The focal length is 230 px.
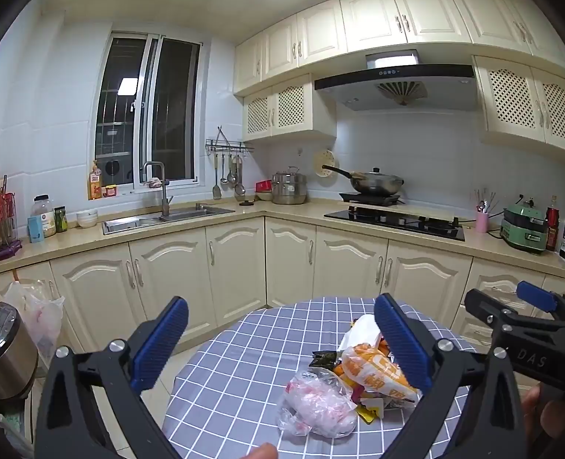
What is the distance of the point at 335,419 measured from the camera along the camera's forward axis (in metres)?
0.196

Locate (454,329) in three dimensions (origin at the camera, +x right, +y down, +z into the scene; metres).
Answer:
(0.790, 0.454, 0.743)

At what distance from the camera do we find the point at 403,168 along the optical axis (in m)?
1.325

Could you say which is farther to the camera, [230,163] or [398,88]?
[230,163]

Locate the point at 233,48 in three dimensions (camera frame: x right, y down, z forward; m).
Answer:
(-0.466, -1.744, 1.625)

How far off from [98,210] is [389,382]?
5.597ft

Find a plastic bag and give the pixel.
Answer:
(316, 404)

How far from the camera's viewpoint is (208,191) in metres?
1.806

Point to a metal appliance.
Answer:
(5, 351)

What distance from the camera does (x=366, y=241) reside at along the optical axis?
103.0 cm

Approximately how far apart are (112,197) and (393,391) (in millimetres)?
1736

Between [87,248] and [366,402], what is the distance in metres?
1.117

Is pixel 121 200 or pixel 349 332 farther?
pixel 121 200

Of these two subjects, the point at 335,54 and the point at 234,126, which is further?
the point at 234,126

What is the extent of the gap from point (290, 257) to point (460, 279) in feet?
3.180

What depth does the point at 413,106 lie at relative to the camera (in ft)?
3.820

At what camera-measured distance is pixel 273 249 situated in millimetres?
1477

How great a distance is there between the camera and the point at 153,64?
4.051ft

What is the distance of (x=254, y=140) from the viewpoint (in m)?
1.903
